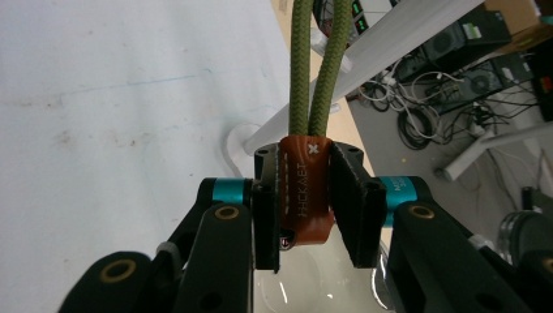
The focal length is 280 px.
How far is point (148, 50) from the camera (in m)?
0.299
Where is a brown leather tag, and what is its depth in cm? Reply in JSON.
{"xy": [304, 150], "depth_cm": 8.7}
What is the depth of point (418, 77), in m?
1.390
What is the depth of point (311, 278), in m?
0.293
